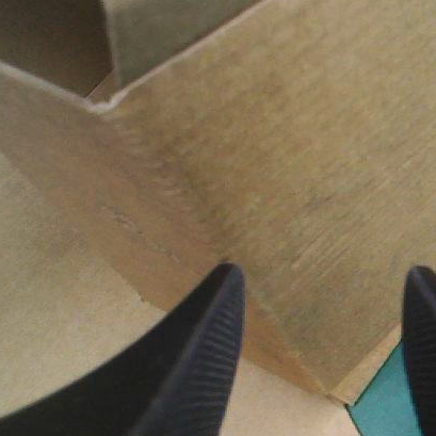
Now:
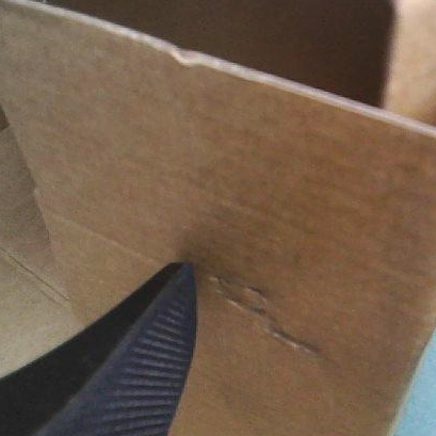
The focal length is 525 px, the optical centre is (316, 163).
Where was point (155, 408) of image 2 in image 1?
on the gripper
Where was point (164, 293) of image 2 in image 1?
on the gripper
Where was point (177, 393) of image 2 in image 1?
on the gripper
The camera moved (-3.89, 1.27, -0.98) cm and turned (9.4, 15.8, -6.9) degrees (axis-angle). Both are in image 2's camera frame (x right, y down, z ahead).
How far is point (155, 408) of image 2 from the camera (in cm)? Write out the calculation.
Match in image 1: it moves with the camera, so can't triangulate
Depth: about 9.6 cm
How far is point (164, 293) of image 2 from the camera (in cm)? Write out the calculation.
Match in image 1: it moves with the camera, so can't triangulate
Depth: about 10.1 cm
